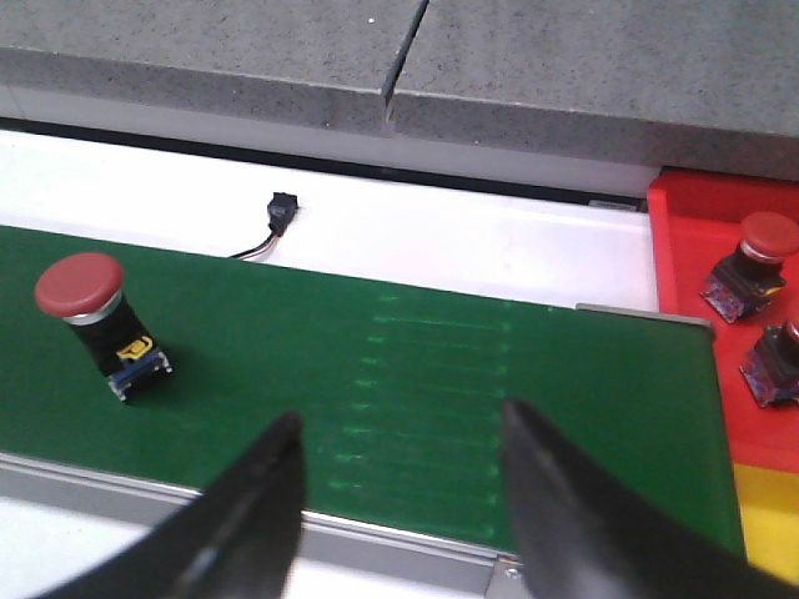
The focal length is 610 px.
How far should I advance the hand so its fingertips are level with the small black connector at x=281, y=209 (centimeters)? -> Roughly 40.4 cm
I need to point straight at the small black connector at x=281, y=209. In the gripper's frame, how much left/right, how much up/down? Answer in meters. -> Left by 0.101 m; down by 0.050 m
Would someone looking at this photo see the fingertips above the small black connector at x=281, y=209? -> No
